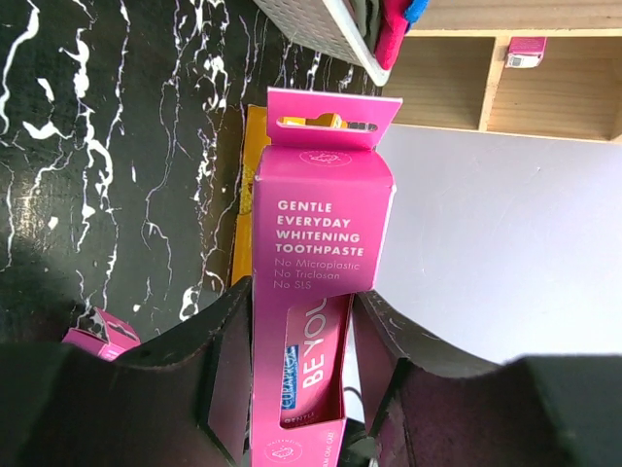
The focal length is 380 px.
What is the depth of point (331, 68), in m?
0.521
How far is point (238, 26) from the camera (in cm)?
31.8
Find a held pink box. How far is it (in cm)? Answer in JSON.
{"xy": [321, 219], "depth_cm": 10.4}
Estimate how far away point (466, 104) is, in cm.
73.6
